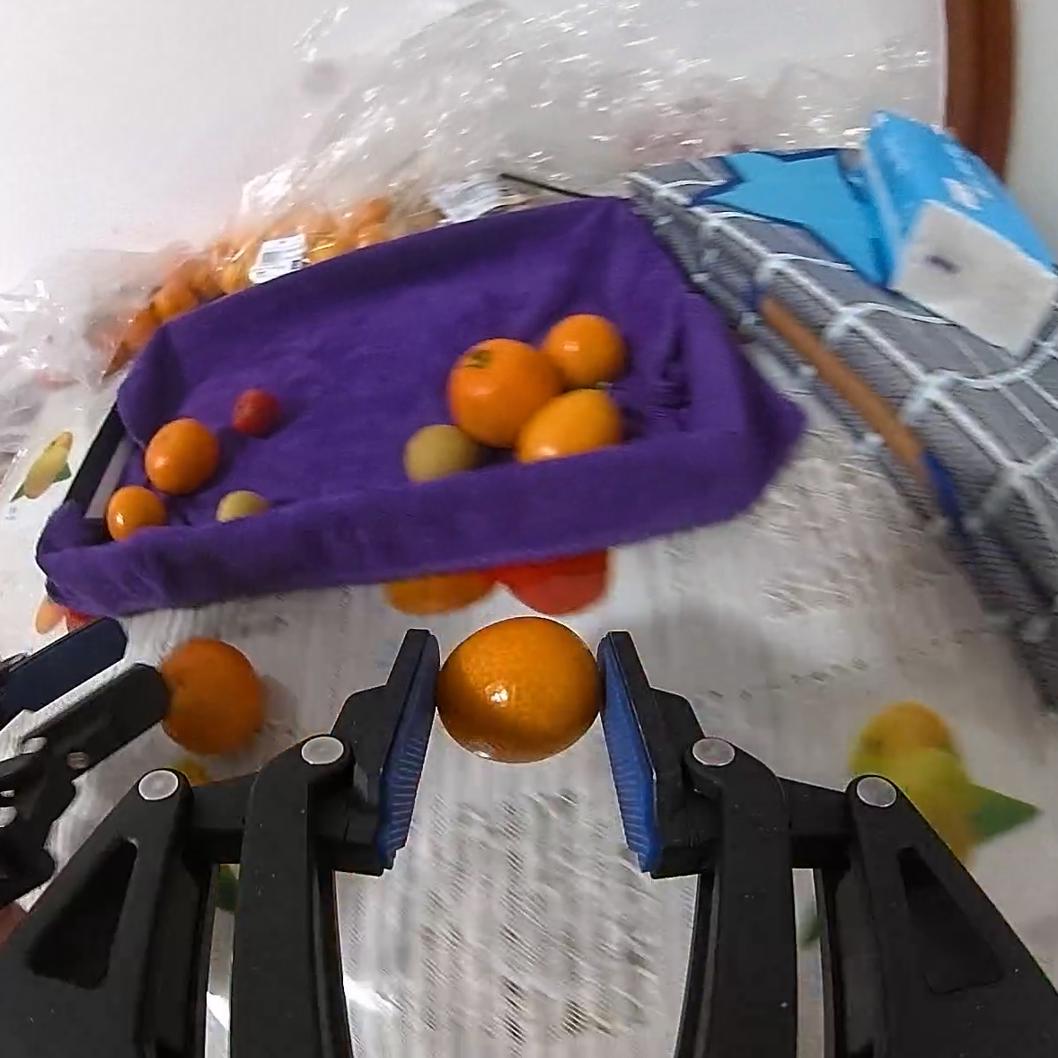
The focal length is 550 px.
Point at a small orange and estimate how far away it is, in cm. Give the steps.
Position in the image: (499, 383)
Edges: (461, 429), (533, 348)
Apparent size = √((533 − 461)² + (429 − 348)²) = 108 px
Physical size ≈ 4.1 cm
Distance = focal length × physical size ÷ apparent size = 550 × 4.1 ÷ 108 = 20.9 cm
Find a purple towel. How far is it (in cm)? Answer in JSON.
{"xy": [355, 342], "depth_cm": 29.9}
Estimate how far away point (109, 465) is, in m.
0.27
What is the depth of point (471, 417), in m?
0.20
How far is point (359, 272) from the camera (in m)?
0.32
